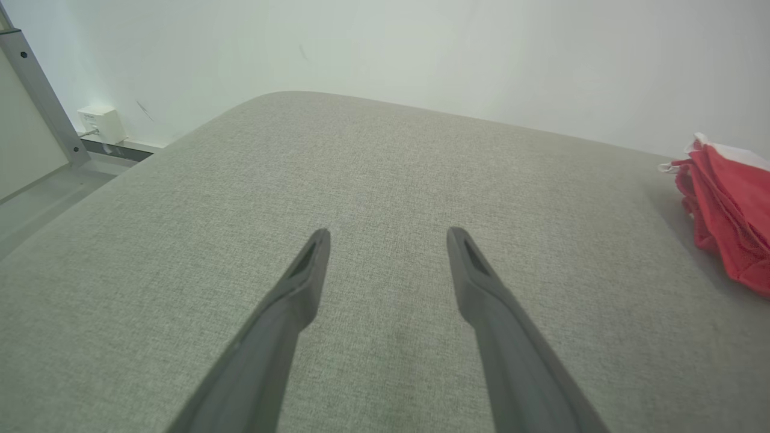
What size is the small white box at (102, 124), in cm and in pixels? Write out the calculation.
True size ≈ 10.8 cm
Edge pixels: (94, 106), (110, 143)
Apparent size = √((110 - 94)² + (143 - 106)²) = 40 px
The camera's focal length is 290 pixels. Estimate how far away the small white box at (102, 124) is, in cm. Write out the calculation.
Depth = focal length × true size / apparent size = 290 × 10.8 / 40 = 78.3 cm
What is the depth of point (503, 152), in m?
0.329
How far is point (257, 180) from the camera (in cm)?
26.0
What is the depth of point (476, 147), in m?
0.334
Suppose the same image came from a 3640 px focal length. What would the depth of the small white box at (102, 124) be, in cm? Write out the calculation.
Depth = focal length × true size / apparent size = 3640 × 10.8 / 40 = 982.8 cm
